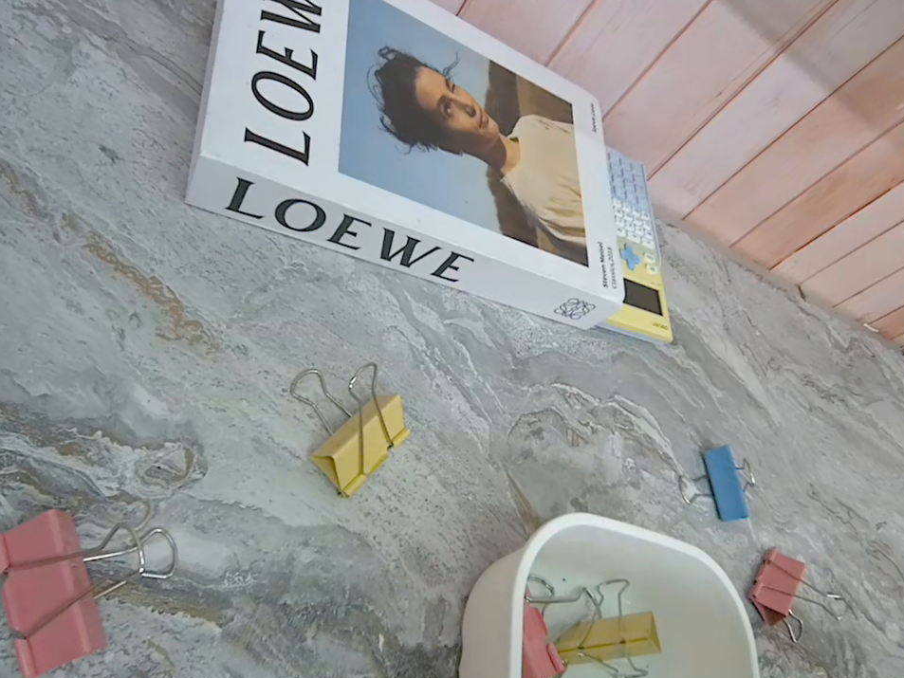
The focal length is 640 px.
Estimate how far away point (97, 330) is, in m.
0.280
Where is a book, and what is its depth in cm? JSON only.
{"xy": [396, 140], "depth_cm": 35.9}
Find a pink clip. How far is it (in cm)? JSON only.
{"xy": [541, 666], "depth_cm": 31.4}
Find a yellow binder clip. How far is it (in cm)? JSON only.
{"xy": [358, 445], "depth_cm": 31.1}
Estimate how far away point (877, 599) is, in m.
0.542
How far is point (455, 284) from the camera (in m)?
0.396
